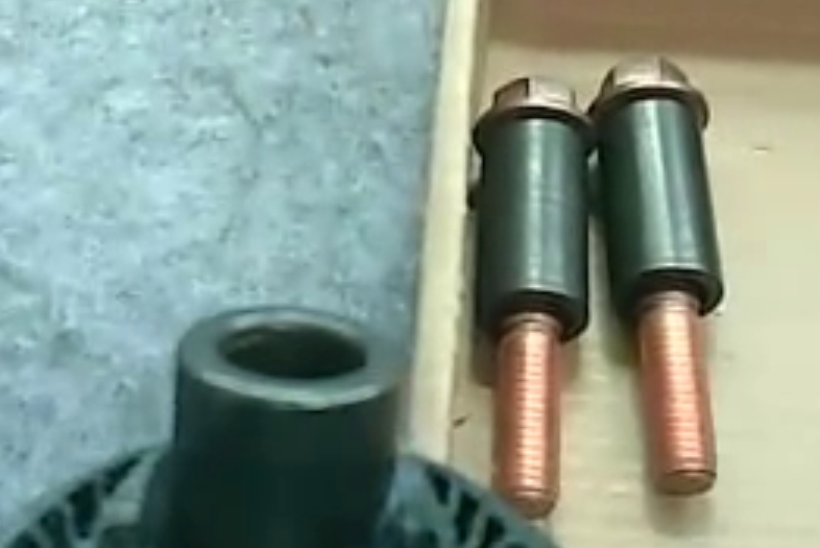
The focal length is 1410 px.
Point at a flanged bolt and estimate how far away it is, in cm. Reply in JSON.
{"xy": [661, 233], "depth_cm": 22.1}
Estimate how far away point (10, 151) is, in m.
0.254
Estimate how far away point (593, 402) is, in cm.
22.2
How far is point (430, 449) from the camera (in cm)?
16.2
